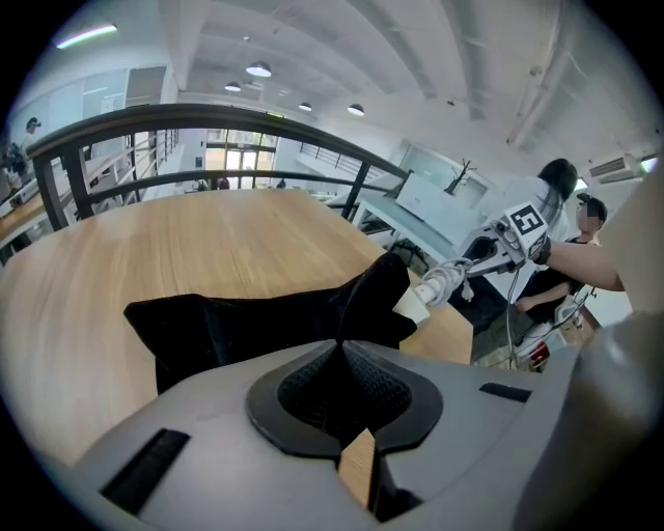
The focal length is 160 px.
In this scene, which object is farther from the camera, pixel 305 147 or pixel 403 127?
pixel 305 147

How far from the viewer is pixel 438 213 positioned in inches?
36.89

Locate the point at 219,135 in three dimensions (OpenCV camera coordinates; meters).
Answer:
(-3.953, -4.332, 3.645)

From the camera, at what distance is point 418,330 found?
274mm

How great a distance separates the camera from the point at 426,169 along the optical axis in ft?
14.58

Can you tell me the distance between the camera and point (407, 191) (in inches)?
40.80

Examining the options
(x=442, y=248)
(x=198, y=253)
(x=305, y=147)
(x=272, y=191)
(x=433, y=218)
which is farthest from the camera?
(x=305, y=147)

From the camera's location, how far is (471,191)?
147.38 inches

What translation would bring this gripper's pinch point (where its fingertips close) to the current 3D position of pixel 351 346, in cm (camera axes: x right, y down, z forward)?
(0.2, 0.3, -1.2)

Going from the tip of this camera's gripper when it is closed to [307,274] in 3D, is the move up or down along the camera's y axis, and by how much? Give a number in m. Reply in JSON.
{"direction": "up", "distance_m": 0.034}

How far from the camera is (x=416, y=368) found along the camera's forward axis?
0.208ft

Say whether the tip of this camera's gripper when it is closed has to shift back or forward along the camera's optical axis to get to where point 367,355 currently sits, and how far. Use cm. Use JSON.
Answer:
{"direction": "back", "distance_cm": 2.4}

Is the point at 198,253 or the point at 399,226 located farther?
the point at 399,226

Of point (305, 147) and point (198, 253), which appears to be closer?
point (198, 253)

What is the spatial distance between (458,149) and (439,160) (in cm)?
85.3

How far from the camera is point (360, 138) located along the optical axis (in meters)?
4.78

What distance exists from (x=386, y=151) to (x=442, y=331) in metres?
5.95

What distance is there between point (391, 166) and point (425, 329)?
4.286 feet

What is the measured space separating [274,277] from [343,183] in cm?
92.4

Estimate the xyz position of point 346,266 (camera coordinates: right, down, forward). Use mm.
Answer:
(20, 5, 347)

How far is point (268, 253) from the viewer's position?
29.2 cm

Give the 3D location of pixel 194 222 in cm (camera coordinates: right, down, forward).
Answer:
(-32.2, -9.4, 27.8)

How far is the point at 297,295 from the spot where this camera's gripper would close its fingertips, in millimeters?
143

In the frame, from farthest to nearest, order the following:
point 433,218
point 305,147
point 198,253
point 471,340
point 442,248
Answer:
point 305,147, point 433,218, point 442,248, point 471,340, point 198,253

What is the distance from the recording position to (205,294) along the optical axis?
0.19m

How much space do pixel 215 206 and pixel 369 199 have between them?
925mm

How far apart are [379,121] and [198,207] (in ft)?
20.51
